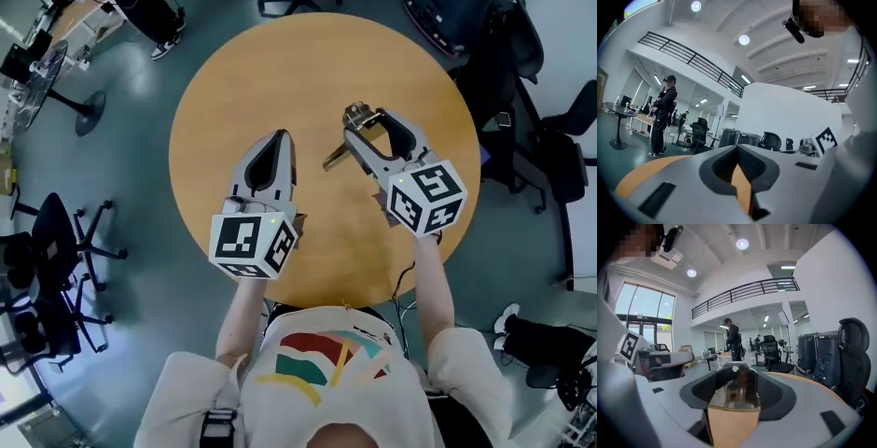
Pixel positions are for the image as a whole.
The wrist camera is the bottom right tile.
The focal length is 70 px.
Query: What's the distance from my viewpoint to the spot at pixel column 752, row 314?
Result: 3.71 m
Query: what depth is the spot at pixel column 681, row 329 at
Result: 3.32 m
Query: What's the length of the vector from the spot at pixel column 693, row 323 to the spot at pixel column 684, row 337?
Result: 1.03 m
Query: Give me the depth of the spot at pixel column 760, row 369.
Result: 2.23 m
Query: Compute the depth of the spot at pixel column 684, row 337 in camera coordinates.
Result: 3.50 m
